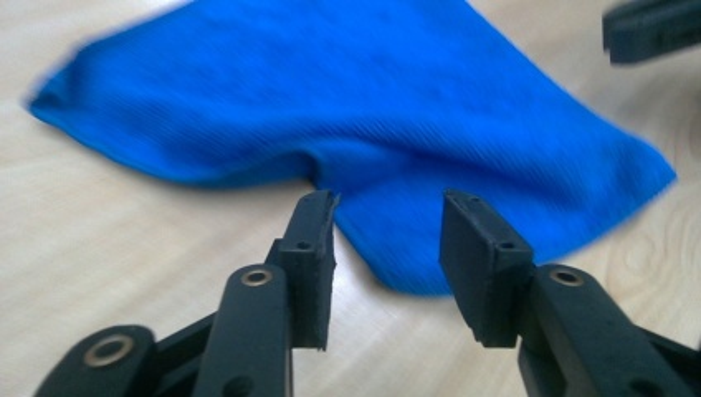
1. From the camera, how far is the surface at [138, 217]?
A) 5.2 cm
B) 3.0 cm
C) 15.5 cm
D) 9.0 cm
C
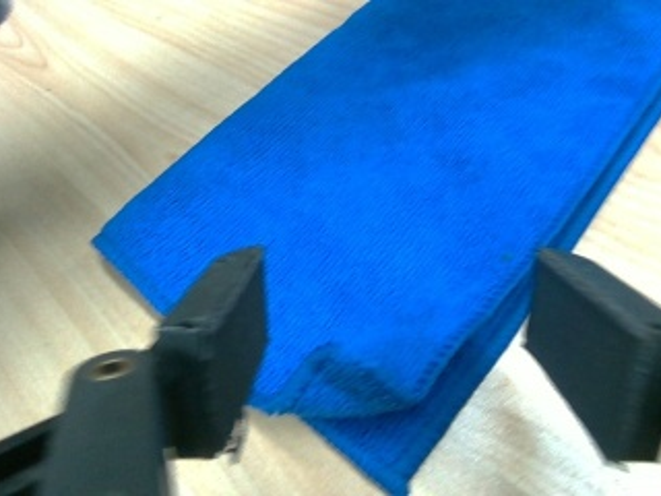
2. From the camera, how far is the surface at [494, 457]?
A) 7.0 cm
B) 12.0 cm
B
